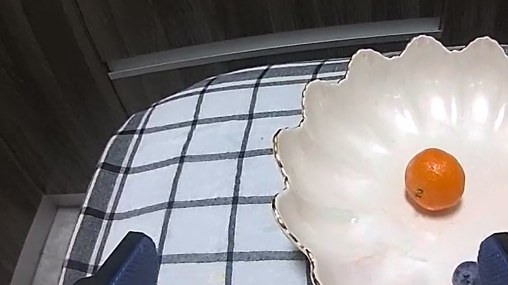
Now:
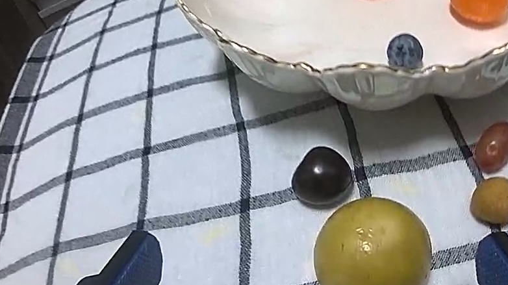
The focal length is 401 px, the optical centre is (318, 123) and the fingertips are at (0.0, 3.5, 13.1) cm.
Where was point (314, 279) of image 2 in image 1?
out of view
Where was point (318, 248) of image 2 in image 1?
out of view
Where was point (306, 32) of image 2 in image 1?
[384, 228]
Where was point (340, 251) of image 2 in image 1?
out of view
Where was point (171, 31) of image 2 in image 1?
[253, 185]
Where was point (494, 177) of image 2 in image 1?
out of view
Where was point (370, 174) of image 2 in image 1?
out of view
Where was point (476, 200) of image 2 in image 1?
out of view
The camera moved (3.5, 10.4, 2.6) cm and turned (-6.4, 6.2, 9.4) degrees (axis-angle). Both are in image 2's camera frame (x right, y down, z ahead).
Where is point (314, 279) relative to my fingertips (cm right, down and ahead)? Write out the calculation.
Same point in image 1: out of view, so can't triangulate
Depth ≈ 17.2 cm
Right of the camera ≈ -0.2 cm
Down from the camera ≈ 7.1 cm
Offset = (right, down, depth) - fingertips = (-0.2, 7.1, 17.2) - (0.0, 3.5, 13.1) = (-0.2, 3.6, 4.1) cm
Between the fingers? no
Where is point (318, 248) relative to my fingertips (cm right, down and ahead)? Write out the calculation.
Same point in image 1: out of view, so can't triangulate
Depth ≈ 14.9 cm
Right of the camera ≈ 0.0 cm
Down from the camera ≈ 4.8 cm
Offset = (right, down, depth) - fingertips = (0.0, 4.8, 14.9) - (0.0, 3.5, 13.1) = (0.0, 1.3, 1.8) cm
Between the fingers? maybe
